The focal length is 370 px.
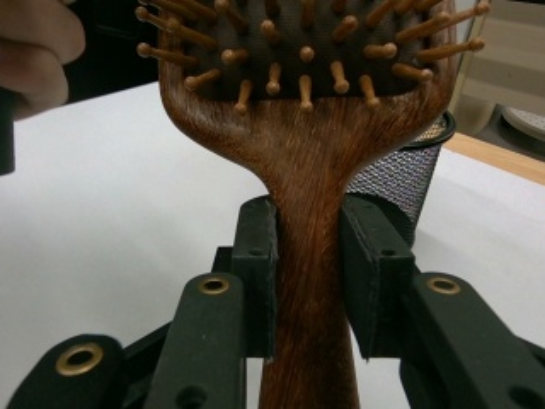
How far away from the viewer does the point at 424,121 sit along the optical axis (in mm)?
83

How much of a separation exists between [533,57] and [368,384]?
53.02 inches

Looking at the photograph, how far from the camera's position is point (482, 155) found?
430 millimetres

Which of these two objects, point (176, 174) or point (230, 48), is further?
point (176, 174)

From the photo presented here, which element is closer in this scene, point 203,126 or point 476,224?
point 203,126

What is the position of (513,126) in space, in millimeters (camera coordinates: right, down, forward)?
(1181, -380, 1796)

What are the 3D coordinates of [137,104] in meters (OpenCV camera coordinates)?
(-0.179, -0.132, 0.489)

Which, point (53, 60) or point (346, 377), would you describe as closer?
point (346, 377)

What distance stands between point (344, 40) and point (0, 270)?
0.928ft

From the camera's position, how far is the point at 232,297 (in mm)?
61

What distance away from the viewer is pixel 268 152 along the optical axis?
0.083 metres

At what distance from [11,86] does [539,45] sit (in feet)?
4.674

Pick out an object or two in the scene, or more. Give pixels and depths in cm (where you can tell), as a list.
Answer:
- handle (309, 256): 8.3 cm
- black mesh cup (402, 181)

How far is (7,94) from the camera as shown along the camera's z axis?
0.132 metres

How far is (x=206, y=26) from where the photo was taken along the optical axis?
0.084 meters

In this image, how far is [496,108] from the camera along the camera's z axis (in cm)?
182.3

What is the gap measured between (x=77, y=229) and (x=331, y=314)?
0.269 meters

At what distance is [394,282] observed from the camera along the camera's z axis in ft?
0.216
